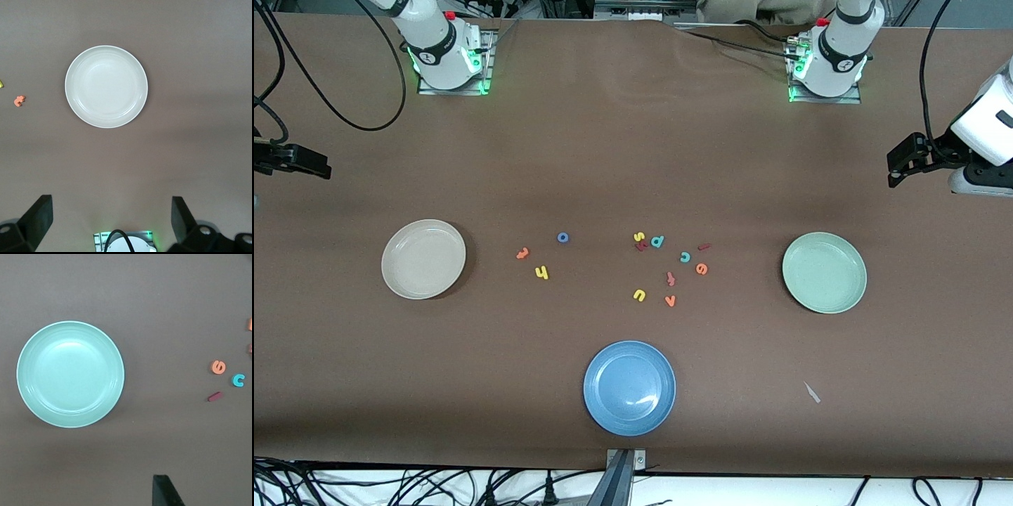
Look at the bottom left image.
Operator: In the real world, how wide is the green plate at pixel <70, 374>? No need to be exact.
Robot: The green plate at pixel <70, 374> is approximately 20 cm in width.
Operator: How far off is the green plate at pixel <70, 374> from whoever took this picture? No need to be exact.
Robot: Looking through the camera, the green plate at pixel <70, 374> is about 57 cm away.
